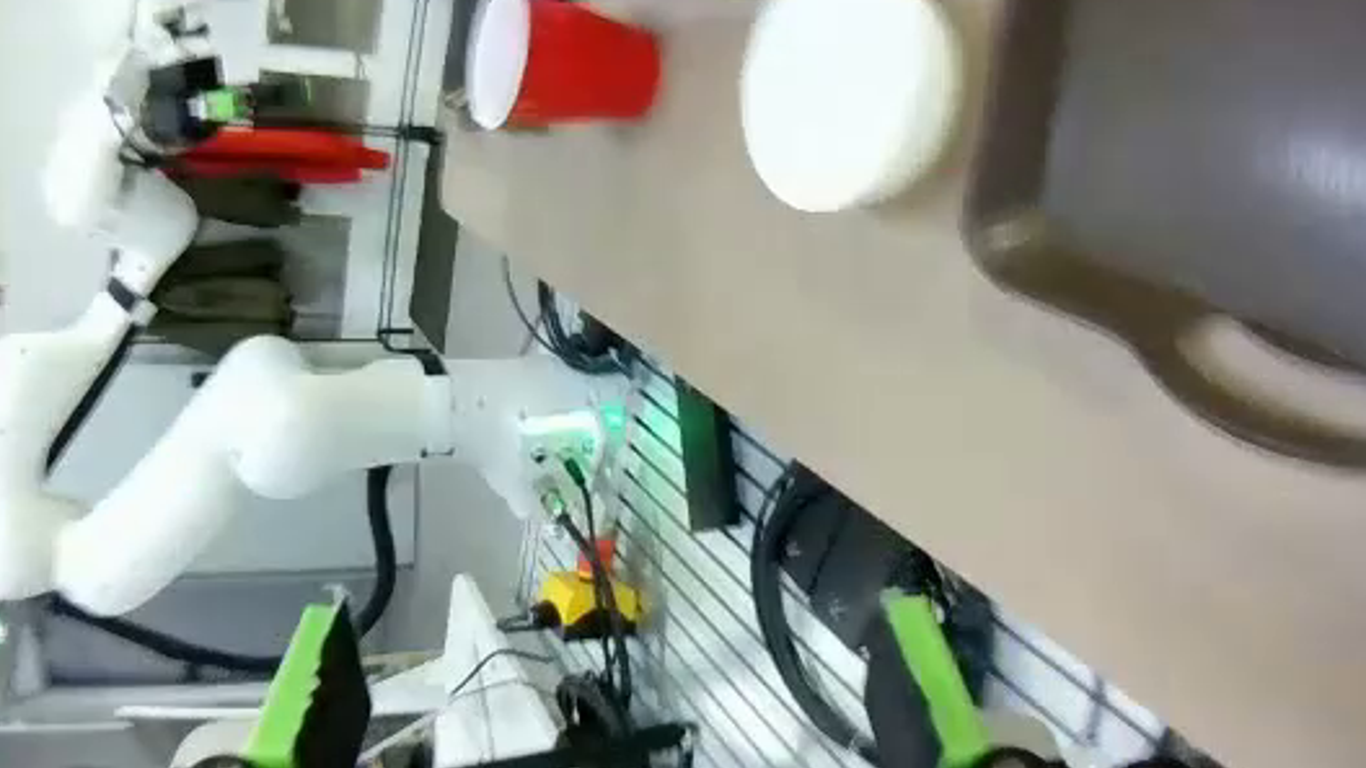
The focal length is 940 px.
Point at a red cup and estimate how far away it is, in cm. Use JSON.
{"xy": [547, 60], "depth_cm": 55.7}
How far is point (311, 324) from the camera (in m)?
4.089
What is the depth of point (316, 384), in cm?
87.7
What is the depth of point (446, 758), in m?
1.300
